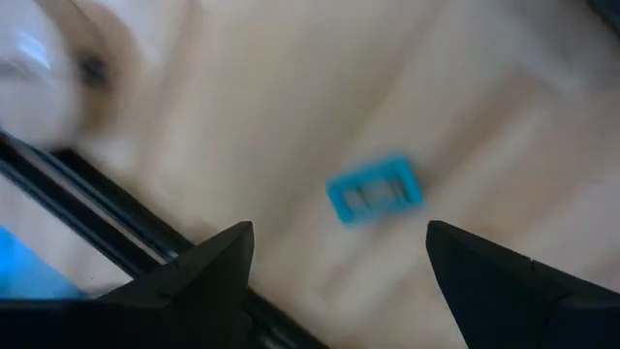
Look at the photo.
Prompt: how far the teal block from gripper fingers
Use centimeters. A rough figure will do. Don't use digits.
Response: Thirteen centimetres

